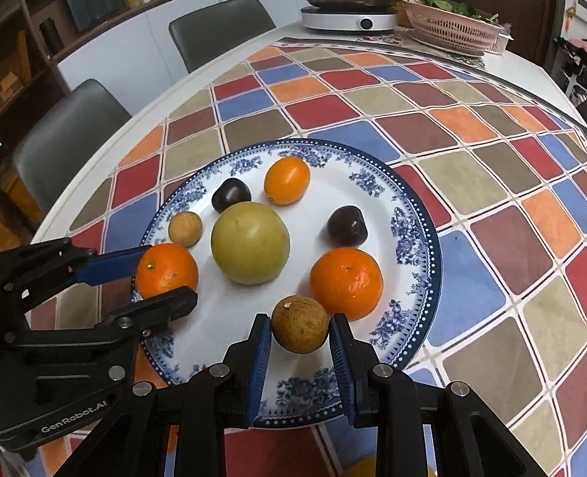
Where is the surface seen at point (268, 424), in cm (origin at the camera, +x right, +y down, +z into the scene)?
(-1.3, 9.4, 10.9)

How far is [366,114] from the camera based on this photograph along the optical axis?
258 mm

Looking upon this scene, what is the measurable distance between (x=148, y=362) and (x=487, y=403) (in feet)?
0.73

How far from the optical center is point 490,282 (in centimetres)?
14.2

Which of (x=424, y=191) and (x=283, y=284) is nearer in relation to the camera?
(x=283, y=284)

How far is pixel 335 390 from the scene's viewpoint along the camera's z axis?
0.381 feet

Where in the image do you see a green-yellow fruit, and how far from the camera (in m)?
(249, 241), 0.140 m

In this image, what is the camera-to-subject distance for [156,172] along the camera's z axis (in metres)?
0.26

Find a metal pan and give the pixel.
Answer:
(349, 5)

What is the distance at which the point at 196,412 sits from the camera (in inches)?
2.23

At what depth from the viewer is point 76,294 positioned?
0.19 m

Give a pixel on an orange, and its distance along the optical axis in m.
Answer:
[167,270], 0.135 m

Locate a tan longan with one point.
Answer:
(185,229)

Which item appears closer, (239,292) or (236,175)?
(239,292)

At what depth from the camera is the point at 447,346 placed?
0.13m

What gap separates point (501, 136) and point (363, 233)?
246 millimetres

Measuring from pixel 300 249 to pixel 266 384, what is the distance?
89 mm

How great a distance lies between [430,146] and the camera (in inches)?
8.60

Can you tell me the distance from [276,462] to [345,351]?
90 mm

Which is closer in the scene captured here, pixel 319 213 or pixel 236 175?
pixel 319 213

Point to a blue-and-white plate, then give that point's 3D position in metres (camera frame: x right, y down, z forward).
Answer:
[415,230], at (0.079, -0.006, 0.158)

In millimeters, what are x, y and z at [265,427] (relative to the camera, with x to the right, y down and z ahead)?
(-15, 96, 108)

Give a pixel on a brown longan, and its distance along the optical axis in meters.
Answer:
(300, 323), 0.109 meters
